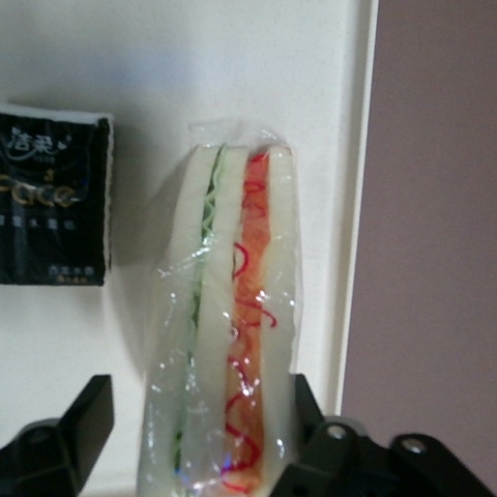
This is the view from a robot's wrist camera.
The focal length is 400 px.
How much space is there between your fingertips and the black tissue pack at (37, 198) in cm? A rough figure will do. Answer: Looks like 10 cm.
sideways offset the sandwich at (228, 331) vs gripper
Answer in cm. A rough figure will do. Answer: Something like 1 cm right.
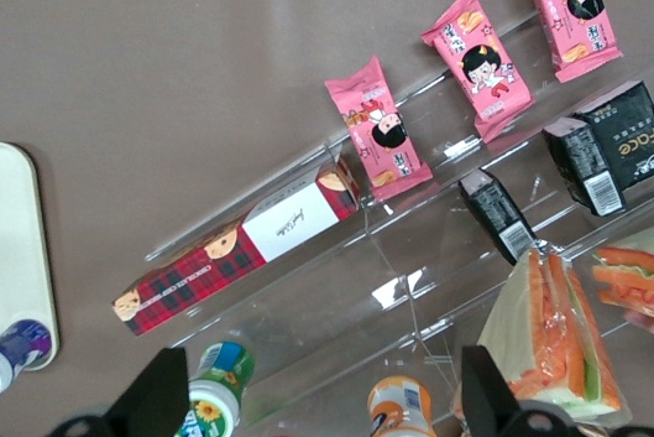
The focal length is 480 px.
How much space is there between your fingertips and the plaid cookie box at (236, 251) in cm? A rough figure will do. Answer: Looks like 27 cm.
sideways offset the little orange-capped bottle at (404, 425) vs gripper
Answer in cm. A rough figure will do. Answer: Something like 4 cm right.
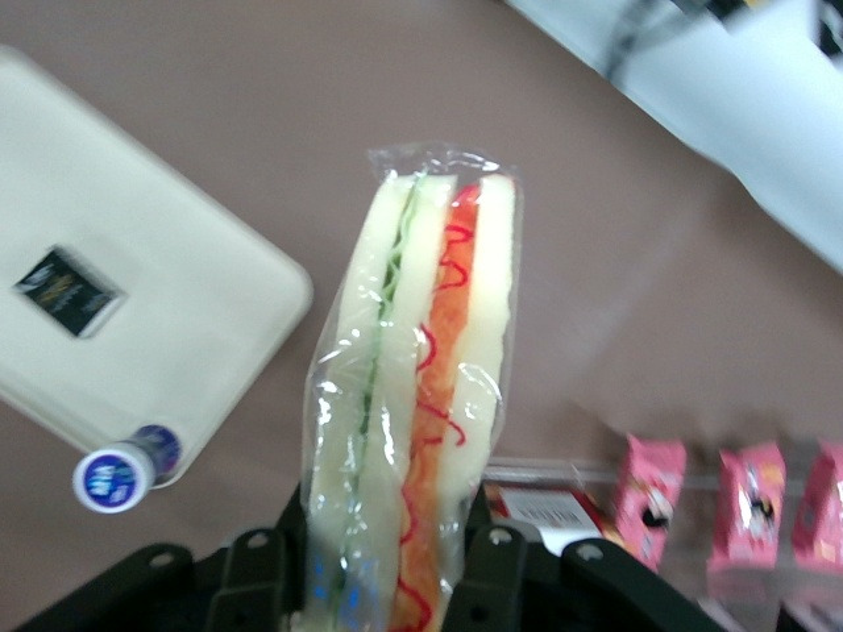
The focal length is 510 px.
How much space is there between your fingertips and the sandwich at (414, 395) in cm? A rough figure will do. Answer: Looks like 4 cm.
